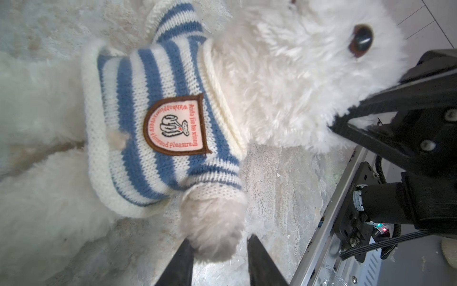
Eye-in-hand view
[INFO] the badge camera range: 3.7 inches.
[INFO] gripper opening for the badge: 1.4 inches.
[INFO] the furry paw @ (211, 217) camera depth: 3.5 inches.
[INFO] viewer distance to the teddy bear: 3.7 inches.
